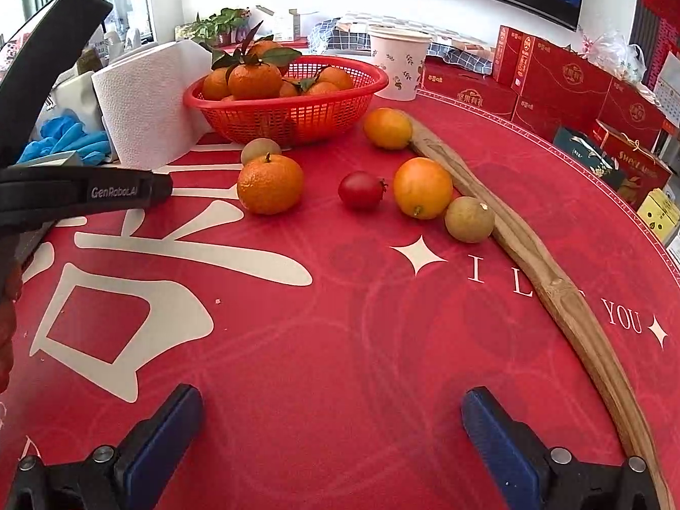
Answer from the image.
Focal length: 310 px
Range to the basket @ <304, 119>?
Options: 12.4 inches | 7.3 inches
7.3 inches
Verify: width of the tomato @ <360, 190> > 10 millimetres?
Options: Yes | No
Yes
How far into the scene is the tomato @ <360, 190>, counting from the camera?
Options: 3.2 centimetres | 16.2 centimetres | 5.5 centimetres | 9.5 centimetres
16.2 centimetres
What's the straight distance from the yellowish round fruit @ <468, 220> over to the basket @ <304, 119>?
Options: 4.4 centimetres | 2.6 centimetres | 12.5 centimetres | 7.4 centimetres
12.5 centimetres
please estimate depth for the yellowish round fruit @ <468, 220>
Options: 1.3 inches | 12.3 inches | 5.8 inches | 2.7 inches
5.8 inches
